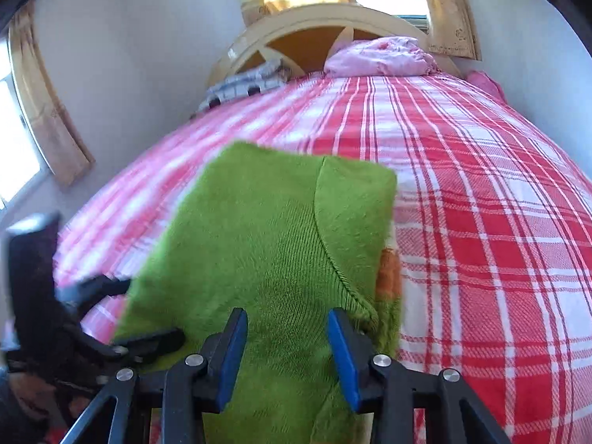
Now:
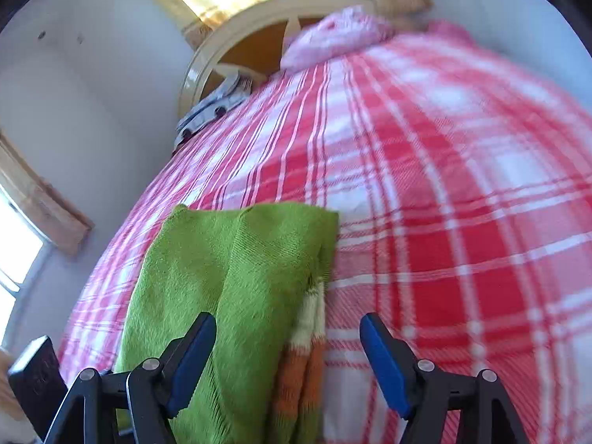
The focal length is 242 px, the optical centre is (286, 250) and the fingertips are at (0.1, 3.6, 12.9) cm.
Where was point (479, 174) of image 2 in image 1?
[497, 186]
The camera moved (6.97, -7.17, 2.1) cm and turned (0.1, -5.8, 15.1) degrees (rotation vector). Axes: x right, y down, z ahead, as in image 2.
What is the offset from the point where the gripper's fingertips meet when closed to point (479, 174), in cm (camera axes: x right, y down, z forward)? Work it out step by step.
Match in image 1: (497, 186)
Lens distortion: too large to triangulate
Estimated depth ≈ 14.4 cm
Right of the camera ≈ 15.9 cm
Down from the camera ≈ -6.3 cm
Offset = (right, down, depth) - fingertips = (15.9, -6.3, 14.4) - (0.1, 3.6, 12.9) = (15.8, -9.9, 1.5) cm
Between the fingers? no
